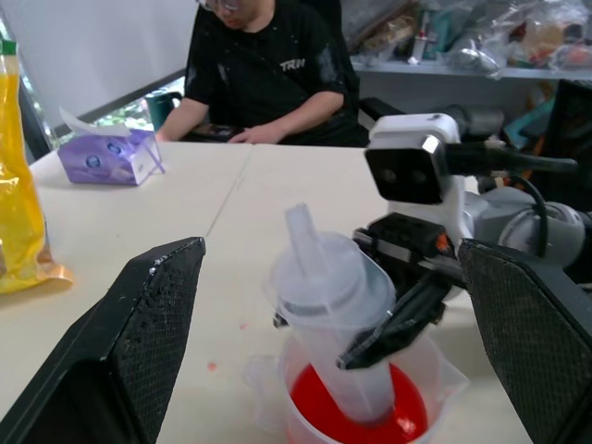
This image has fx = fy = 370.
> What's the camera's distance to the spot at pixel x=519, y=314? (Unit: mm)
Its depth is about 74 mm.
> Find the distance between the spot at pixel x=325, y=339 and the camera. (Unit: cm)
It's about 16.1 cm away.
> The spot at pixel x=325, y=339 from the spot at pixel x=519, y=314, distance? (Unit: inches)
Estimated: 3.9 in.
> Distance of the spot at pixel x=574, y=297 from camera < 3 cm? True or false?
false
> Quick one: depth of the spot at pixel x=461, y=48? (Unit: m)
Roughly 1.308 m.
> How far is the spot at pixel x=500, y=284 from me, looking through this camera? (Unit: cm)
Depth: 8.1 cm.
